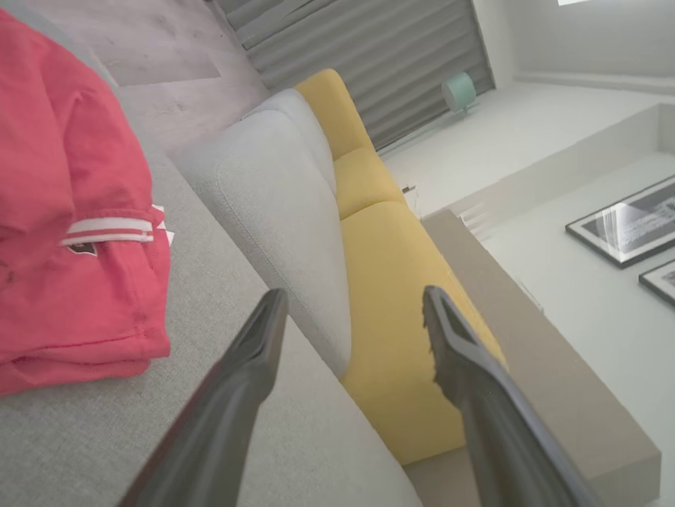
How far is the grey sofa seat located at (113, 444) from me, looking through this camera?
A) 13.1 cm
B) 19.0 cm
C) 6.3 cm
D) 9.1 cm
B
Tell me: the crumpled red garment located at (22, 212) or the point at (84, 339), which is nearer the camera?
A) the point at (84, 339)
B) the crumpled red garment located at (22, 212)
B
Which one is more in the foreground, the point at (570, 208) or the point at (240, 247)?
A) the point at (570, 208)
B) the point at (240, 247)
B
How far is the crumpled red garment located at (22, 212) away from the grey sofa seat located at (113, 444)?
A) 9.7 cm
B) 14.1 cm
B
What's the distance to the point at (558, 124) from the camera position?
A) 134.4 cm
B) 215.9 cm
B
